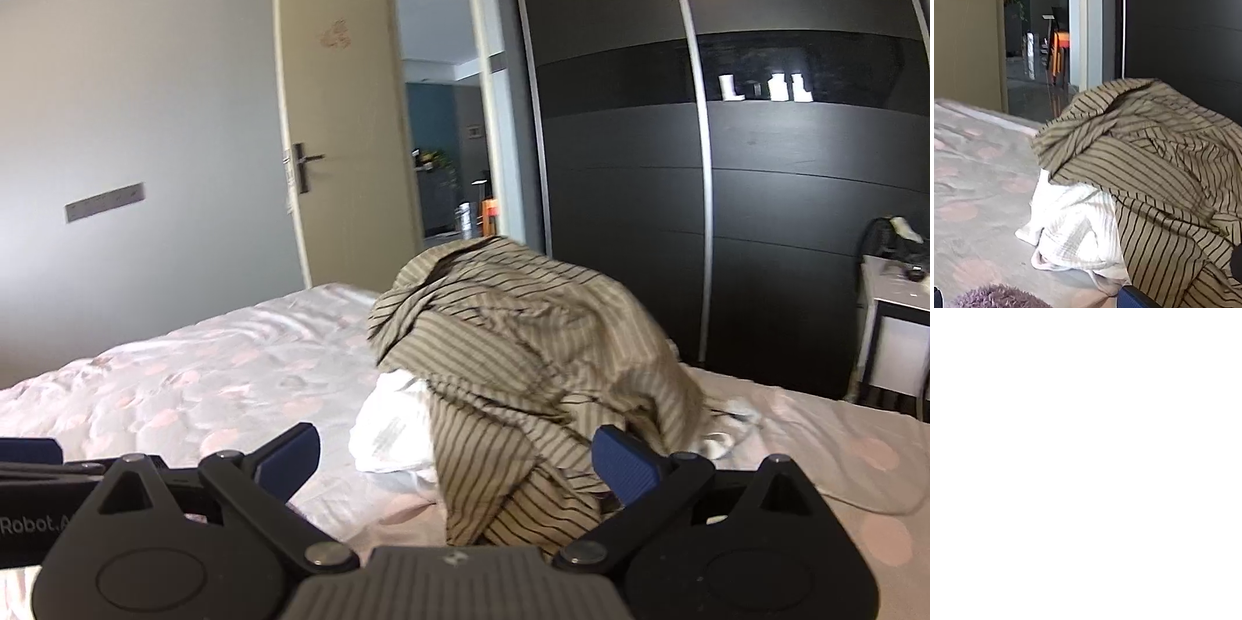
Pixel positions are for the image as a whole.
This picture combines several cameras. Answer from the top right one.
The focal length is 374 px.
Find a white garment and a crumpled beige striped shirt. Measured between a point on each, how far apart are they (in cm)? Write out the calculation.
White garment: pixel (1075, 228), depth ~ 48.9 cm
Crumpled beige striped shirt: pixel (1171, 180), depth ~ 45.6 cm
Offset in the image plane ~ 13.6 cm
Depth offset = 48.9 - 45.6 = 3.3 cm
Straight-line distance = sqrt(offset in the image plane**2 + depth offset**2) = sqrt(13.6**2 + 3.3**2) = 14.0 cm
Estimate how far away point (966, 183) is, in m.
0.779
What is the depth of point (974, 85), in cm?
231.7
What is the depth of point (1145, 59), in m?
1.746
